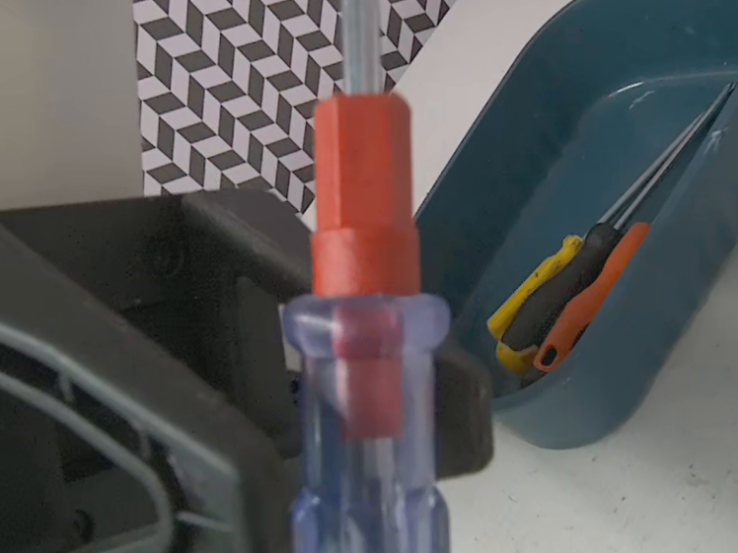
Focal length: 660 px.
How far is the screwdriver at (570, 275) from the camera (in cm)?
33.5
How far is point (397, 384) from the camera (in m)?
0.071
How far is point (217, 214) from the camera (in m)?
0.126
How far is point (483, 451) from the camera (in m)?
0.108
